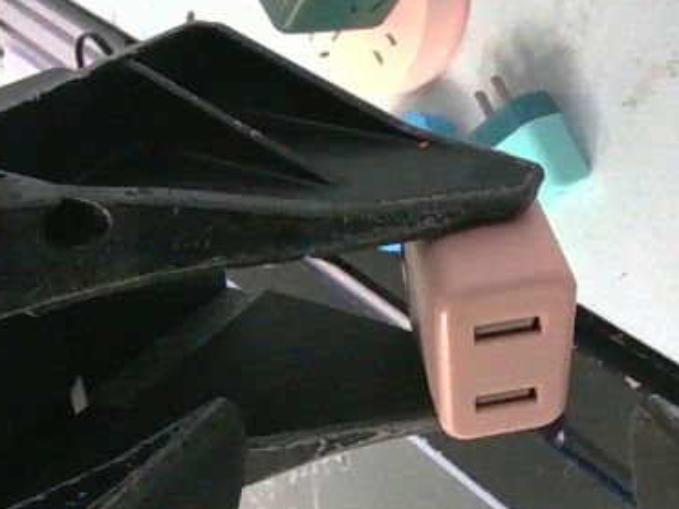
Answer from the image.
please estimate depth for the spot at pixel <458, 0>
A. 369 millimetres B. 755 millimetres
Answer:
A. 369 millimetres
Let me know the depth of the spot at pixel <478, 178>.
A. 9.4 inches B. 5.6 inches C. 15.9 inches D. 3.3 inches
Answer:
B. 5.6 inches
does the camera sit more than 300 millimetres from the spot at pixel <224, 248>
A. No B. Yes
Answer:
A. No
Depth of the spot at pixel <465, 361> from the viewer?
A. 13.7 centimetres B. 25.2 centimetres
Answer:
A. 13.7 centimetres
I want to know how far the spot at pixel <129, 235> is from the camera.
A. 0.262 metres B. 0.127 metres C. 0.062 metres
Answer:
B. 0.127 metres
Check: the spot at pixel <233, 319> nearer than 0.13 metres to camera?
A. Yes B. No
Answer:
B. No
